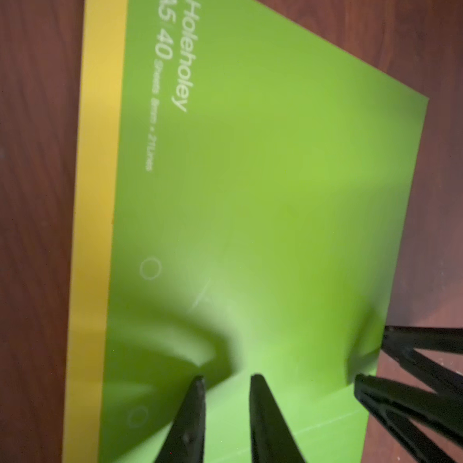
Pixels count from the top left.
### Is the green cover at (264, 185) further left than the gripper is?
no

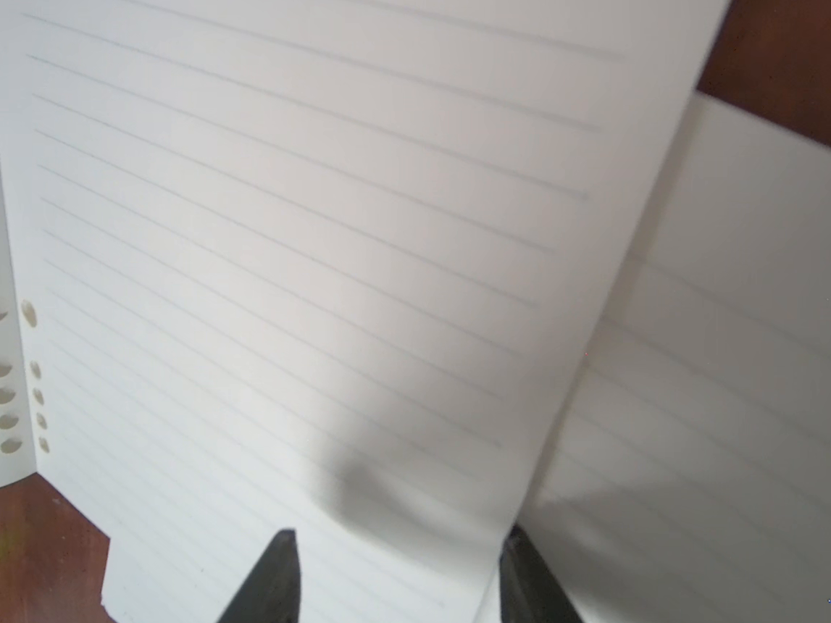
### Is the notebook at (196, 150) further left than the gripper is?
yes

